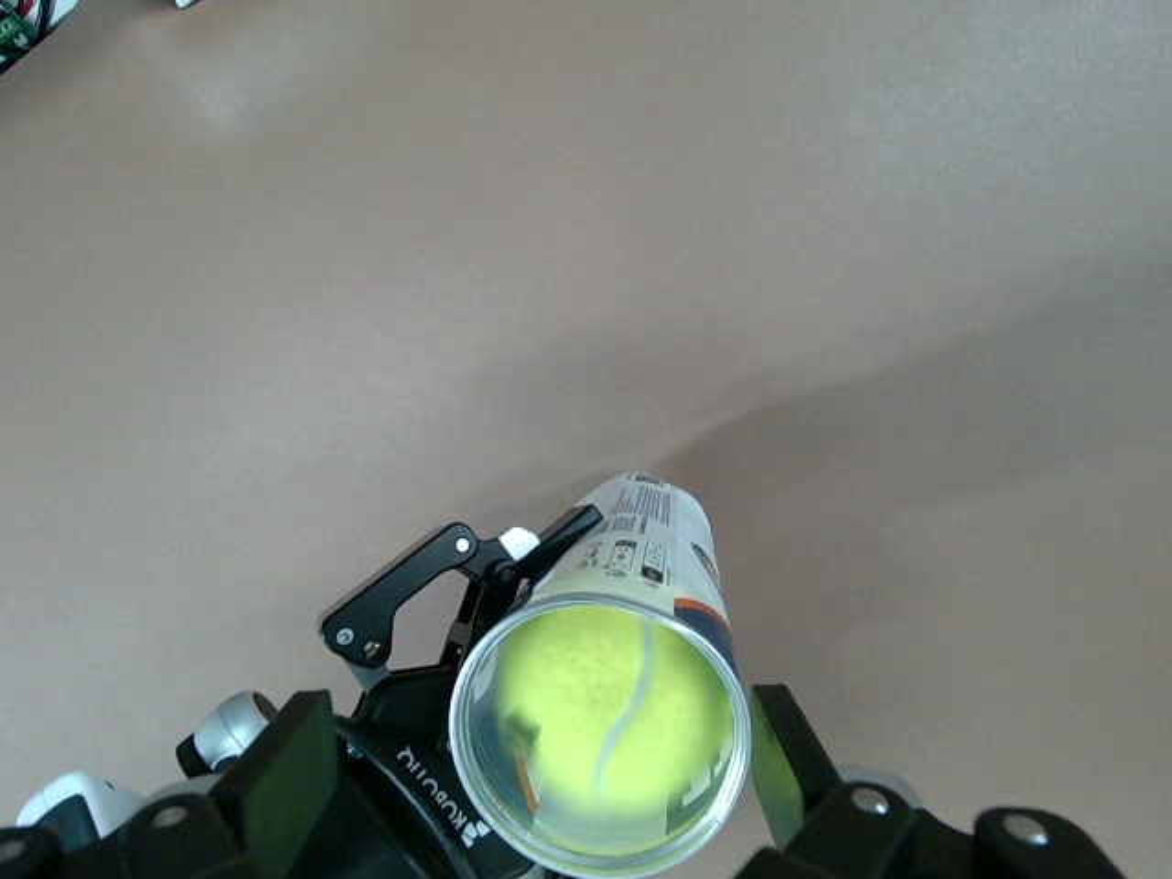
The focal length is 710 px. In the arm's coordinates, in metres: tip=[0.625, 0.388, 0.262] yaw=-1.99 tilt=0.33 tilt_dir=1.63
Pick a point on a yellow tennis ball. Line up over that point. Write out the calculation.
Yellow tennis ball: at (616, 724)
Where the gripper would land: (562, 668)
Error right in the picture ≈ 0.014 m
Error up in the picture ≈ -0.014 m
Picture right, in the arm's axes = (cos(yaw), sin(yaw)) = (cos(-1.99), sin(-1.99)) = (-0.407, -0.913)
Picture up, in the arm's axes = (-sin(yaw), cos(yaw)) = (0.913, -0.407)
Move = error right · picture right + error up · picture up = 0.014 · (-0.407, -0.913) + (-0.014) · (0.913, -0.407) = (-0.018, -0.007) m
New position = tip + move = (0.625, 0.388) + (-0.018, -0.007) = (0.607, 0.381) m
Length of the move = √((-0.018)² + (-0.007)²) = 0.019 m
Already lined up (within 0.02 m)? 0.019 < 0.02, so yes
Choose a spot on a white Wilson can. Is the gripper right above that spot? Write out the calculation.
White Wilson can: at (667, 542)
Where the gripper would land: (562, 668)
Error right in the picture ≈ 0.018 m
Error up in the picture ≈ 0.017 m
Picture right, in the arm's axes = (cos(yaw), sin(yaw)) = (cos(-1.99), sin(-1.99)) = (-0.407, -0.913)
Picture up, in the arm's axes = (-sin(yaw), cos(yaw)) = (0.913, -0.407)
Move = error right · picture right + error up · picture up = 0.018 · (-0.407, -0.913) + 0.017 · (0.913, -0.407) = (0.008, -0.023) m
New position = tip + move = (0.625, 0.388) + (0.008, -0.023) = (0.633, 0.365) m
Length of the move = √(0.008² + (-0.023)²) = 0.024 m
Lined up (within 0.02 m)? 0.024 ≥ 0.02, so no
